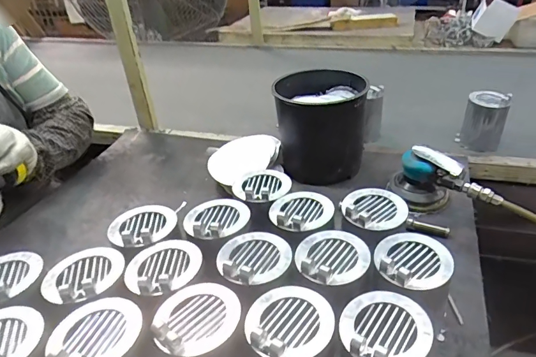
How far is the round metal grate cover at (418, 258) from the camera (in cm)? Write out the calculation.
Endpoints: (373, 261), (454, 261)
Actual span ~ 9.2 cm
Span in the image = 454 - 373 = 81 px
Focal length ~ 410 px
Depth = focal length * actual span / span in the image = 410 * 9.2 / 81 = 46.6 cm
